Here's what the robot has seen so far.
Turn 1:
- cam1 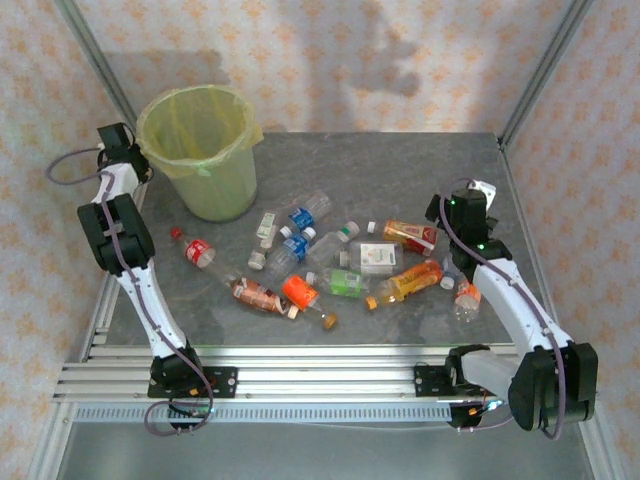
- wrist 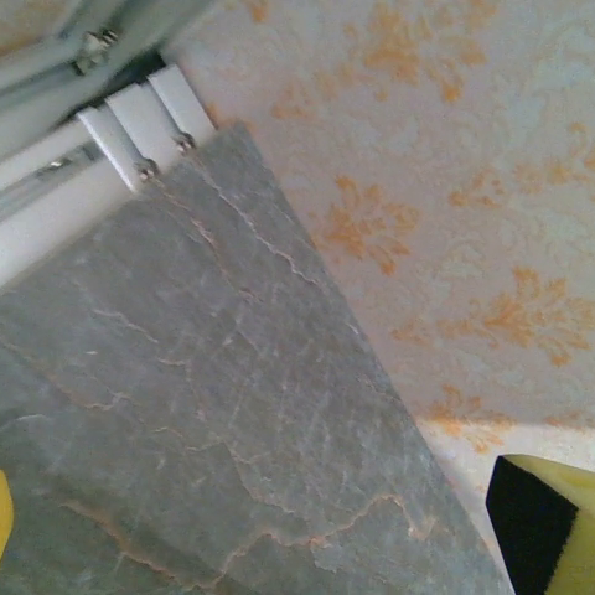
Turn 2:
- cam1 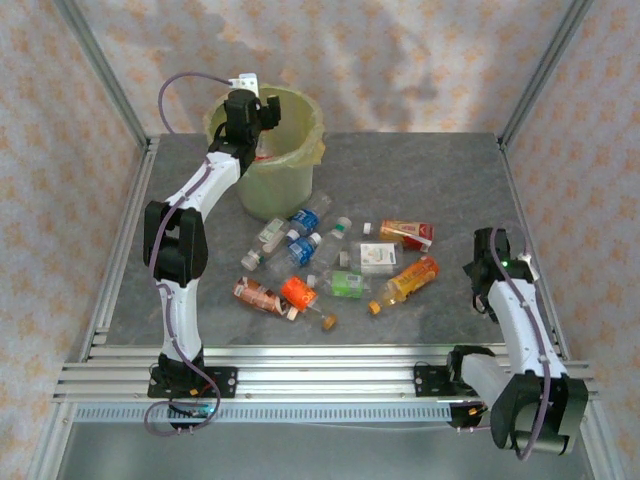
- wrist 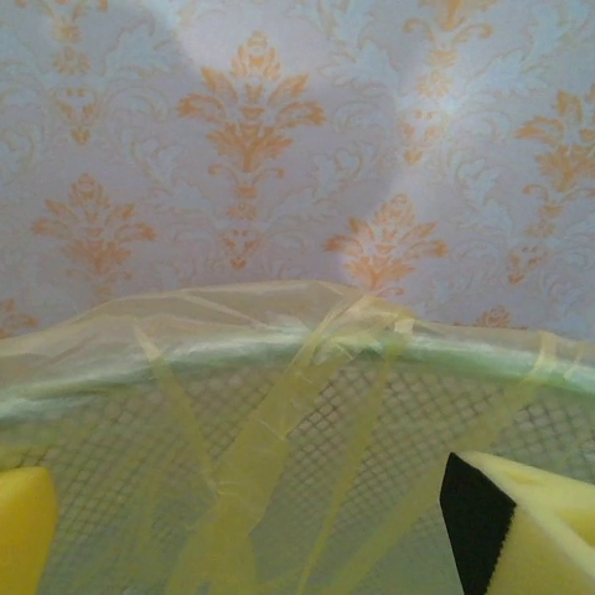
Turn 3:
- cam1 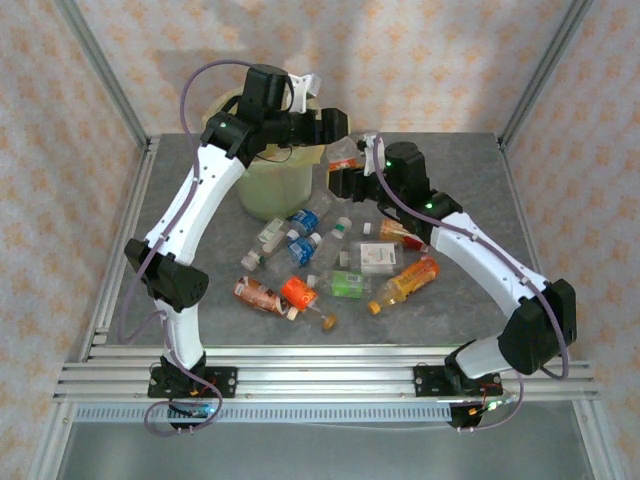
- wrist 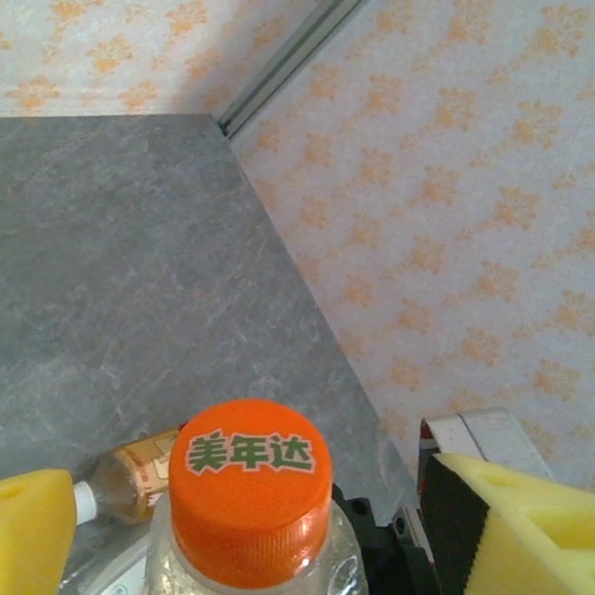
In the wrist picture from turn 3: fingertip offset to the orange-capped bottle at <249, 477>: 0.000 meters to the right, 0.007 meters up and 0.006 meters back
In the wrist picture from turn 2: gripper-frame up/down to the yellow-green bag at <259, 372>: 0.014 meters up
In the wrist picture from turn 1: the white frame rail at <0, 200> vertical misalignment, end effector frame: 0.028 meters up
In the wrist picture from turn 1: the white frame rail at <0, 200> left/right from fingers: 0.089 meters to the left
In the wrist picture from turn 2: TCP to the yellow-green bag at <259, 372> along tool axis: 0.015 meters
